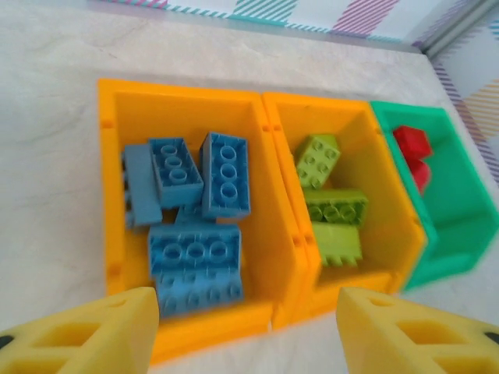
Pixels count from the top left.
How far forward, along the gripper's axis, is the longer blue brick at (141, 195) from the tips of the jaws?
About 12.7 cm.
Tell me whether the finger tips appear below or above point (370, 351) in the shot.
Above.
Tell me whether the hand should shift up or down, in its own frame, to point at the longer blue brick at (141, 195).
Down.
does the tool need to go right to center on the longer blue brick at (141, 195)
No.
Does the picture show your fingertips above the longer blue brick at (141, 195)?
No.
